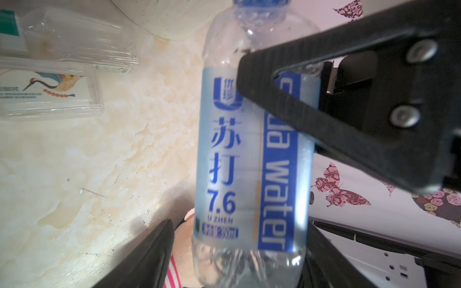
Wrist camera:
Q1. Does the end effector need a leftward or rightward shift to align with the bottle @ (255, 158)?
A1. Right.

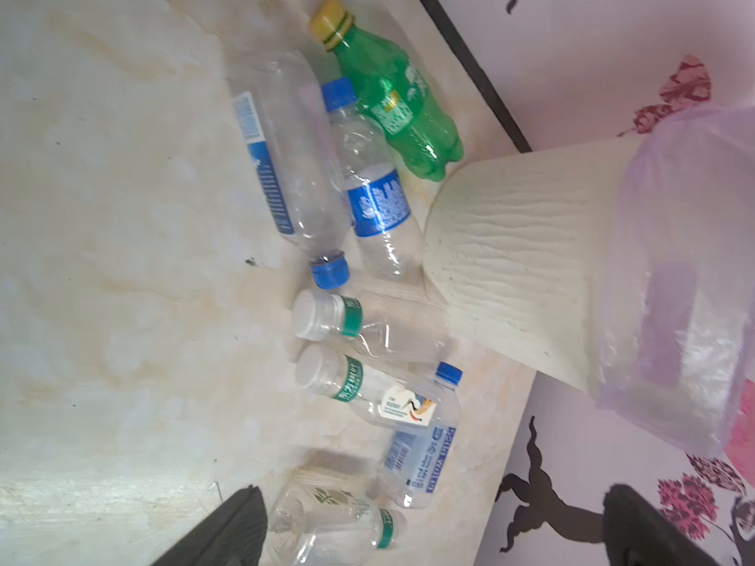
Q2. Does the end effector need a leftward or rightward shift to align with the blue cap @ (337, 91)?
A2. Left.

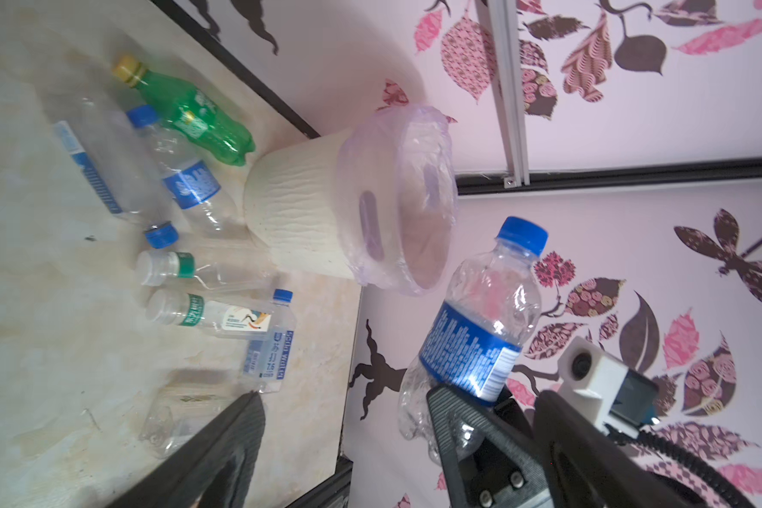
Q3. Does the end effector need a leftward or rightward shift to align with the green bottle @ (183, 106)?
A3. Left.

